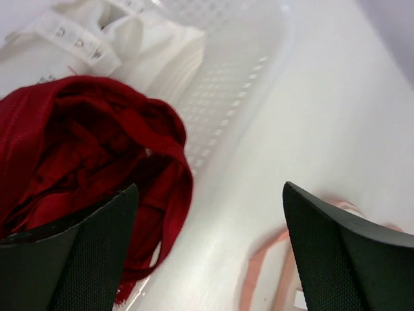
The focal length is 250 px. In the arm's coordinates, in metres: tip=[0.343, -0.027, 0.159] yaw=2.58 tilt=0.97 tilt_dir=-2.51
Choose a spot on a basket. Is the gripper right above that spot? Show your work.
Basket: at (239, 83)
Spot straight below the gripper: (174, 179)
Error right in the image ≈ 0.125 m
Error up in the image ≈ 0.114 m
Image right, in the arm's axes = (cos(yaw), sin(yaw)) = (cos(2.58), sin(2.58)) = (-0.846, 0.533)
Image up, in the arm's axes = (-sin(yaw), cos(yaw)) = (-0.533, -0.846)
Move = error right · image right + error up · image up = 0.125 · (-0.846, 0.533) + 0.114 · (-0.533, -0.846) = (-0.167, -0.030) m
Target = tip + move = (0.343, -0.027) + (-0.167, -0.030) = (0.176, -0.057) m
Distance to move = √((-0.167)² + (-0.030)²) = 0.170 m
Lined up (within 0.02 m)? 0.170 ≥ 0.02, so no
